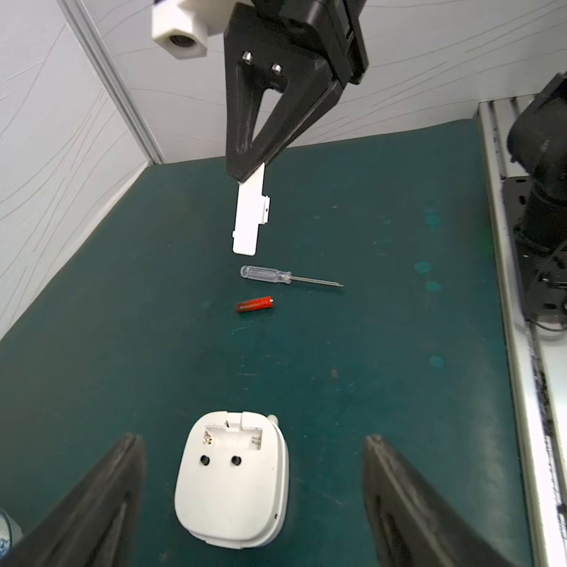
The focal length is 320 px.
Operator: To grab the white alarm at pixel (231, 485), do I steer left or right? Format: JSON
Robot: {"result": "left"}
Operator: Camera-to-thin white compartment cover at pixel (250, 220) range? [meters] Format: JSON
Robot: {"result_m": 0.184}
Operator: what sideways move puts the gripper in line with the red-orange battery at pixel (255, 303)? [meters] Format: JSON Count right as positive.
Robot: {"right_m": 0.003}
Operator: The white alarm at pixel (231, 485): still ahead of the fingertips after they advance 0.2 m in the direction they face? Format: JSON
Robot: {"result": false}
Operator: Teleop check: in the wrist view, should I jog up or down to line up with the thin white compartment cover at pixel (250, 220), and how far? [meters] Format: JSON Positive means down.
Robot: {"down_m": -0.032}
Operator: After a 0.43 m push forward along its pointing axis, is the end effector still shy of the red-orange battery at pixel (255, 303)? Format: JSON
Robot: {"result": false}
